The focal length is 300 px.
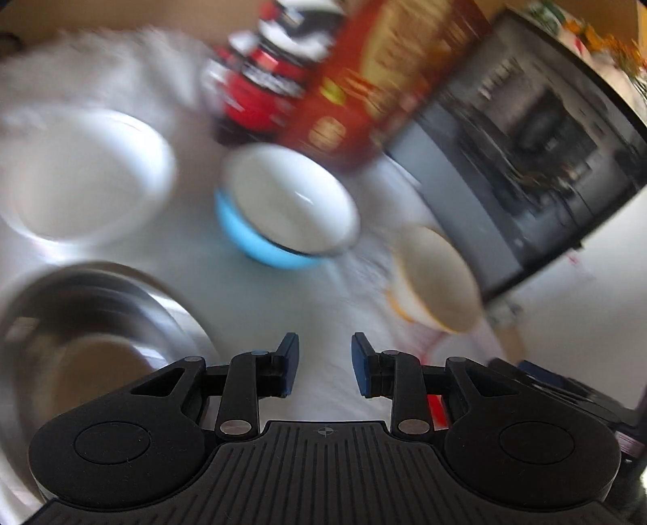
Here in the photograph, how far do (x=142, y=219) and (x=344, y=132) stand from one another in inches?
11.41

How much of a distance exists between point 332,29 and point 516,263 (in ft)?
1.297

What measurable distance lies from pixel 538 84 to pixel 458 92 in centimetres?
17.8

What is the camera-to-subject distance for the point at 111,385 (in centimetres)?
17.1

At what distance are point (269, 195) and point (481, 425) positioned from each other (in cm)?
31.7

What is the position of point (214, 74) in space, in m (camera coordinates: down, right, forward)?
(-0.231, -0.133, 0.294)

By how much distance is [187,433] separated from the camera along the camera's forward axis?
0.179 feet

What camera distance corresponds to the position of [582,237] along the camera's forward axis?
29.6cm

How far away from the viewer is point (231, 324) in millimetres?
259

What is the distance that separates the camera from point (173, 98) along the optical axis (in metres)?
0.311

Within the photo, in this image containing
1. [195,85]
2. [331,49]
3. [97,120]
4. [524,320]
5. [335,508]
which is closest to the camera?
[335,508]

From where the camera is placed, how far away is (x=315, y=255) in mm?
259

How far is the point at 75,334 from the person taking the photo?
0.536ft

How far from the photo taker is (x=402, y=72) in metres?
0.317

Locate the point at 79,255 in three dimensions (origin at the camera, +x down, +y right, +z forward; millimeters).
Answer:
(-8, -175, 163)

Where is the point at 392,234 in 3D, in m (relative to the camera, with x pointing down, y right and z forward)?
(-0.050, 0.107, 0.465)

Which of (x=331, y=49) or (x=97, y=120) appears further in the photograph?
(x=331, y=49)

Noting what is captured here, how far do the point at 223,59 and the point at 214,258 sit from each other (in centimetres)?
23.7

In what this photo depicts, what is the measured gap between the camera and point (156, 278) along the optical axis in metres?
0.241

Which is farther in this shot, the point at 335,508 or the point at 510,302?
the point at 510,302

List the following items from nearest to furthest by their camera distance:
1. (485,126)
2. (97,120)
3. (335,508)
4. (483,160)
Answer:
(335,508) → (97,120) → (485,126) → (483,160)

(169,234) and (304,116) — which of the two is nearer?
(169,234)

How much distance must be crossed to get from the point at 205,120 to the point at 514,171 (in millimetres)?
484
